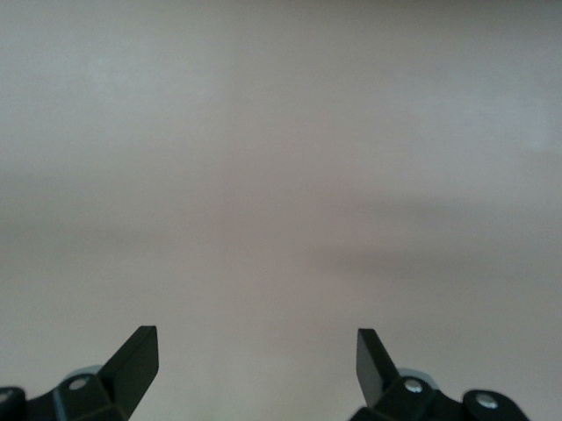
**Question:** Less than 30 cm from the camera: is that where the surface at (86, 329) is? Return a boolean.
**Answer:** False

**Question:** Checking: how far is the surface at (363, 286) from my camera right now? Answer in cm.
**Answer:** 57.4

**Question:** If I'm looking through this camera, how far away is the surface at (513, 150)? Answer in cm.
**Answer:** 52.0

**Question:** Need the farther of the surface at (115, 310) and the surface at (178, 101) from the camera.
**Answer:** surface at (115, 310)

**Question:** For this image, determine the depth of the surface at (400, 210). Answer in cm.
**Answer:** 54.3

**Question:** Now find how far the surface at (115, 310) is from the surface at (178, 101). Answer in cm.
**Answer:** 37.3

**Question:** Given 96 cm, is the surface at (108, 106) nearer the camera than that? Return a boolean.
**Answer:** True

